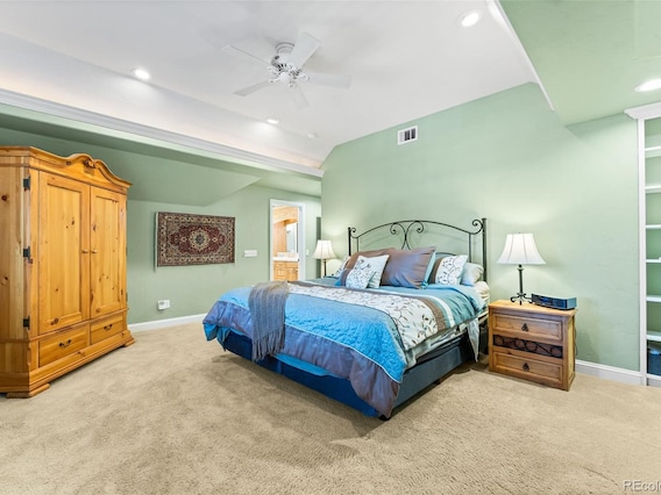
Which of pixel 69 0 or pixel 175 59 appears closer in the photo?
pixel 69 0

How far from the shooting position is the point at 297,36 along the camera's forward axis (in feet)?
8.05

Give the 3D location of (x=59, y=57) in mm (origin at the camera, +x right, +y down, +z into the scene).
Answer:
(-2423, -1703, 2625)

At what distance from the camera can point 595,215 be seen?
2.77 m

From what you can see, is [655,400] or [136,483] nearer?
[136,483]

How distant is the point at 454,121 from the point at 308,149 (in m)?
2.28

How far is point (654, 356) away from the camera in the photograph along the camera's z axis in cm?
250

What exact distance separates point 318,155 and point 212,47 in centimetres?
275

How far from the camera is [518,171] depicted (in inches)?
126

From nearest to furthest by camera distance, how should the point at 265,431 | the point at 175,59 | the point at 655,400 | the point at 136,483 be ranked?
the point at 136,483 → the point at 265,431 → the point at 655,400 → the point at 175,59

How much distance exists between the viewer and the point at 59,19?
221 centimetres

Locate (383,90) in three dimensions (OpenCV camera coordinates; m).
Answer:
(0.58, -1.75, 3.32)

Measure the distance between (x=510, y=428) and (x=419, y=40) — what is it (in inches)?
117

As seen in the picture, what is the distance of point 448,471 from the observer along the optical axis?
5.05 ft

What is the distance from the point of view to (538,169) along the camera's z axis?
3080 mm

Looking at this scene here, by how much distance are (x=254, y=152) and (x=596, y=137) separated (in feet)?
13.1

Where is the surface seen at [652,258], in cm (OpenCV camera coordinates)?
(276, 9, 261)

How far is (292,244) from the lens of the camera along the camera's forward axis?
27.1ft

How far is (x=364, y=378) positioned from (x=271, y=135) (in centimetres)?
377

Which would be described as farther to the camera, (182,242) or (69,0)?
(182,242)

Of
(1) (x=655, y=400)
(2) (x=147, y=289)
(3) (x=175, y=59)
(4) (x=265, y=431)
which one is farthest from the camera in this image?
(2) (x=147, y=289)

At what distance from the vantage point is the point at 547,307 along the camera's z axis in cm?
261

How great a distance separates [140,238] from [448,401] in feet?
14.4
